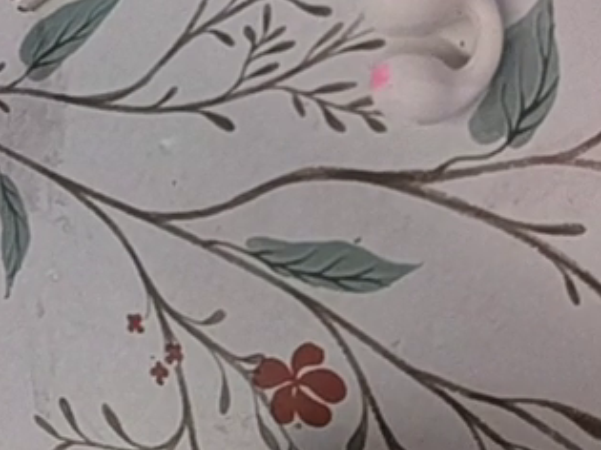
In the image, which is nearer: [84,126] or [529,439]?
[529,439]

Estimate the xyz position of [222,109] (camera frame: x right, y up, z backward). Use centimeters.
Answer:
(-1.4, 2.1, -11.7)

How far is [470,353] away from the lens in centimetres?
10.0

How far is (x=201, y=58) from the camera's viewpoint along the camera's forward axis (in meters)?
0.119

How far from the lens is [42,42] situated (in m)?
0.132

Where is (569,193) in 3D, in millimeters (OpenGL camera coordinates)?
(43, 5, -97)

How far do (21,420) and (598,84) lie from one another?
130 millimetres

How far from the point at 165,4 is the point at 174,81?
1.7 centimetres

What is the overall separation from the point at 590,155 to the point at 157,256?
0.256 feet

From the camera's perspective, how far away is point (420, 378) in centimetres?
10.3

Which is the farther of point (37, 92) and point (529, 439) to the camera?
point (37, 92)

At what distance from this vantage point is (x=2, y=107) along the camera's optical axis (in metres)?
0.134

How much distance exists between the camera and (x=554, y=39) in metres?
0.099

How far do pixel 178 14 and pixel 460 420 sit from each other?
9.1cm

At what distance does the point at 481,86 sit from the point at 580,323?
4.0 cm

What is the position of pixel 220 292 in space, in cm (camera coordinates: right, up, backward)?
(-1.4, -1.2, -11.5)

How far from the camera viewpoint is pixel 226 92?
0.383ft

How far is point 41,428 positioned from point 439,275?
87 mm

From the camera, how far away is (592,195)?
0.096 m

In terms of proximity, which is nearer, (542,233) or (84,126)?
(542,233)

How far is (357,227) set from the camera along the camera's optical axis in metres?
0.108
